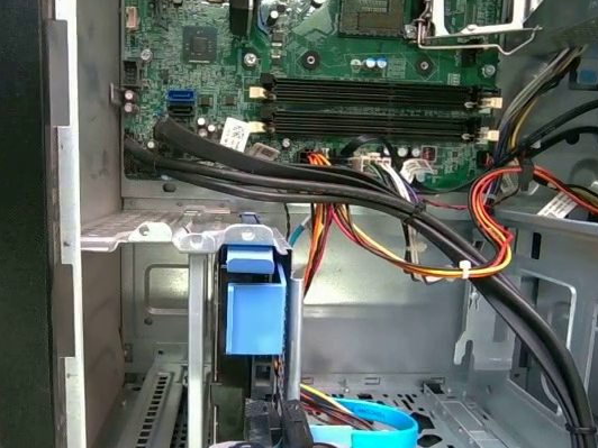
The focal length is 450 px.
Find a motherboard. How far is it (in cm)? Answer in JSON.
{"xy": [284, 54], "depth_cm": 28.5}
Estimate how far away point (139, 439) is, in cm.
23.1
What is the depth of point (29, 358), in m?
0.14
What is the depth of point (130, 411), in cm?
26.9
